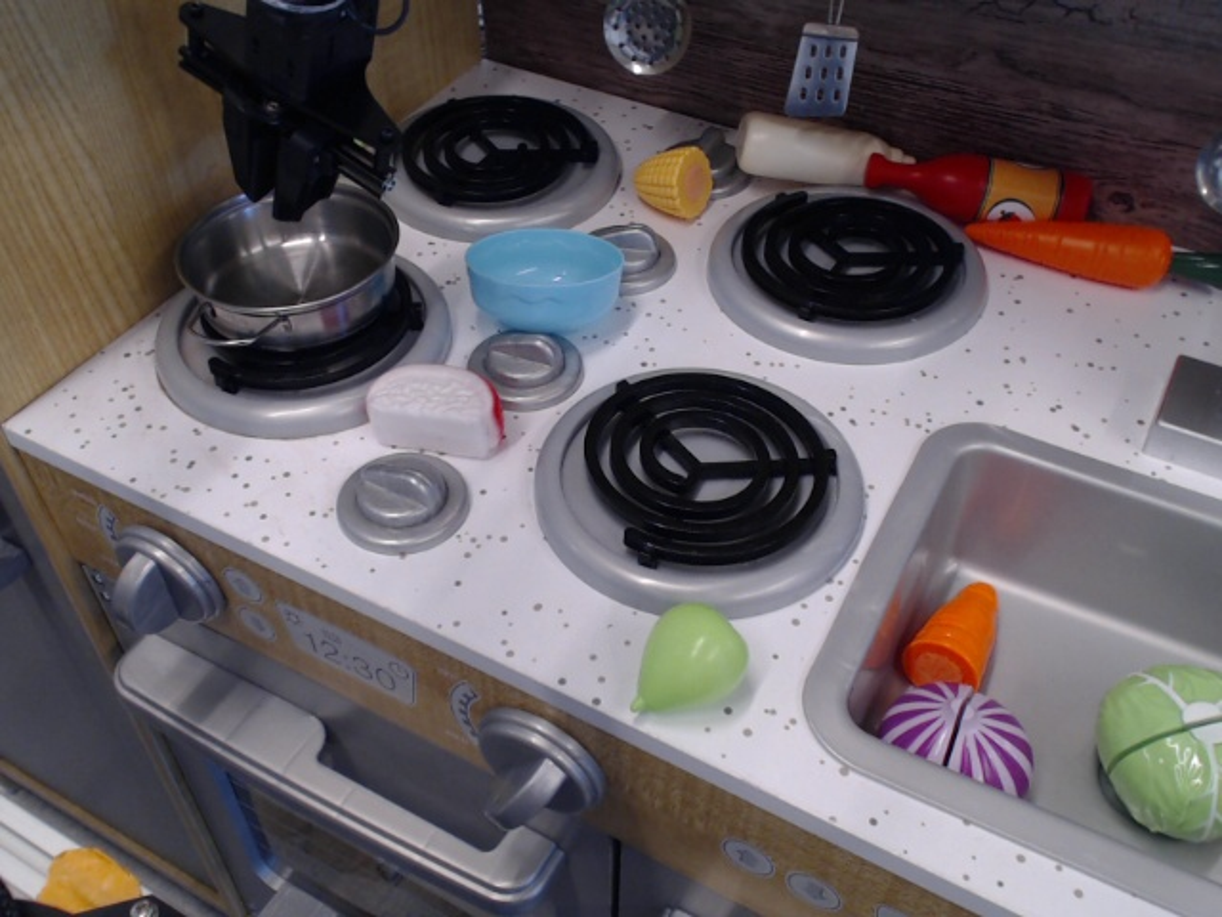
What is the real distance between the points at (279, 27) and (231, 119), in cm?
6.0
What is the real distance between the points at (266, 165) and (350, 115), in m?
0.071
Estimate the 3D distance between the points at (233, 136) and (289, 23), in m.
0.080
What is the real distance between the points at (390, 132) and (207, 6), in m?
0.090
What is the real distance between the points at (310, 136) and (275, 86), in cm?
2.3
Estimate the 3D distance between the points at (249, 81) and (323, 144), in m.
0.039
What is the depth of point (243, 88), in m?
0.462
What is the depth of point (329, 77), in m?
0.451
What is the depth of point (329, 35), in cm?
43.1
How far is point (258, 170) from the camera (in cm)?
50.1
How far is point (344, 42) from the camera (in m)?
0.445
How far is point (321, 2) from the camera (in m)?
0.410
